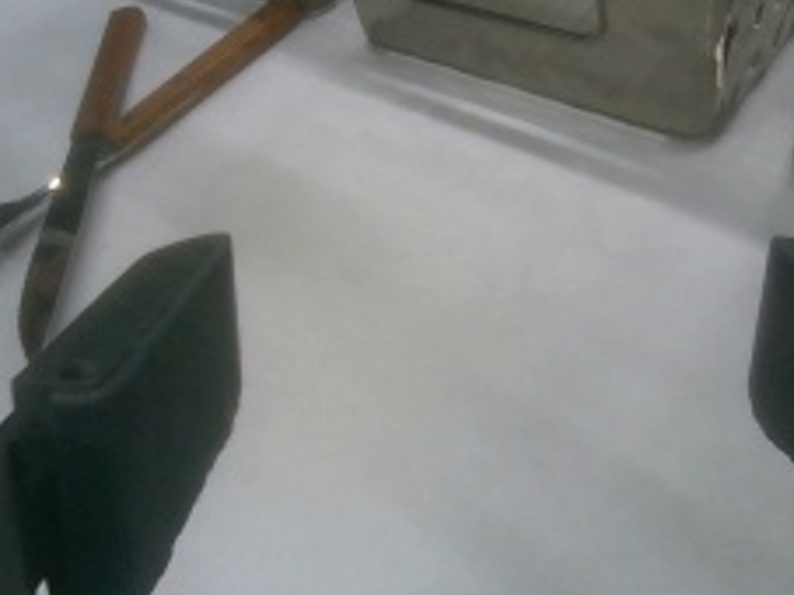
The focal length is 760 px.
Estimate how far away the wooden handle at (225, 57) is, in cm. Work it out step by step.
Real size ≈ 9.8 cm
Edge pixels: (115, 144), (295, 4)
Size in pixels = √((295 − 115)² + (144 − 4)²) = 228 px
Depth = focal length × real size / size in pixels = 760 × 9.8 / 228 = 32.7 cm
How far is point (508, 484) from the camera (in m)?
0.179
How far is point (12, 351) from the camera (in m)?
0.243
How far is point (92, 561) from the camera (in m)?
0.068
